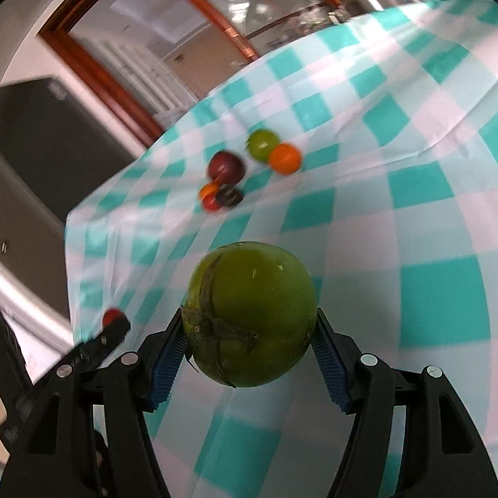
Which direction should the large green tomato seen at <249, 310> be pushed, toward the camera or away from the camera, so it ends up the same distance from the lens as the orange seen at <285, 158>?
Away from the camera

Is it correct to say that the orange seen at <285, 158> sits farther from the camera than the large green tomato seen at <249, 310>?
Yes

